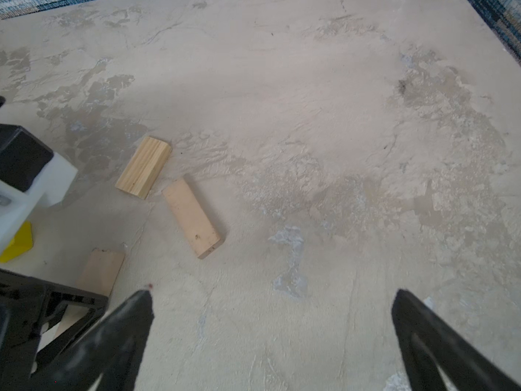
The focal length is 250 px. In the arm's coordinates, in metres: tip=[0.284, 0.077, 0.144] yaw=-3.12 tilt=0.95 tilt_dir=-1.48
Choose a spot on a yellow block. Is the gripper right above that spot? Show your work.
Yellow block: pixel (21, 243)
Where the gripper would land: (286, 306)
Offset right in the image ~ -0.253 m
Offset up in the image ~ 0.052 m
Image right, in the arm's axes = (cos(yaw), sin(yaw)) = (cos(-3.12), sin(-3.12)) = (-1.000, -0.022)
Image up, in the arm's axes = (-sin(yaw), cos(yaw)) = (0.022, -1.000)
Move = offset right * image right + offset up * image up = -0.253 * (-1.000, -0.022) + 0.052 * (0.022, -1.000) = (0.254, -0.046) m
Target = tip + move = (0.284, 0.077) + (0.254, -0.046) = (0.538, 0.031) m
Distance to move = sqrt(0.254**2 + (-0.046)**2) = 0.258 m
Lined up (within 0.02 m)? 0.258 >= 0.02, so no
